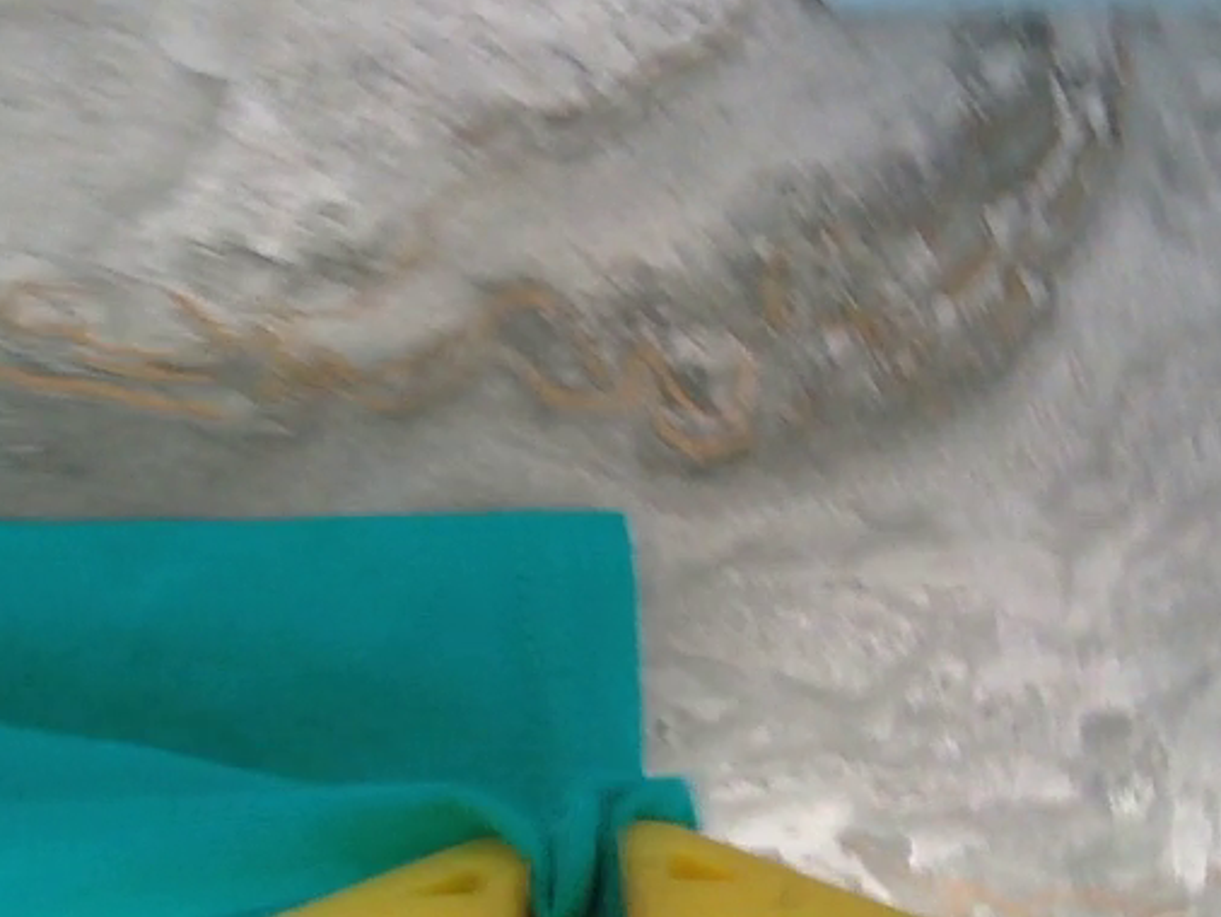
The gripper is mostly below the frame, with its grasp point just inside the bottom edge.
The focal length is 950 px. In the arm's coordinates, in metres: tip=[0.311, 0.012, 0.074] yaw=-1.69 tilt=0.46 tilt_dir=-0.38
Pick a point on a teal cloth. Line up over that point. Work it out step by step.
Teal cloth: pixel (90, 746)
Where the gripper would land: (532, 749)
Error right in the picture ≈ -0.065 m
Error up in the picture ≈ 0.003 m
Picture right, in the arm's axes = (cos(yaw), sin(yaw)) = (cos(-1.69), sin(-1.69)) = (-0.119, -0.993)
Picture up, in the arm's axes = (-sin(yaw), cos(yaw)) = (0.993, -0.119)
Move = error right × picture right + error up × picture up = -0.065 × (-0.119, -0.993) + 0.003 × (0.993, -0.119) = (0.011, 0.064) m
New position = tip + move = (0.311, 0.012) + (0.011, 0.064) = (0.322, 0.076) m
Length of the move = √(0.011² + 0.064²) = 0.065 m
Lined up before the move (within 0.02 m)? 0.065 ≥ 0.02, so no
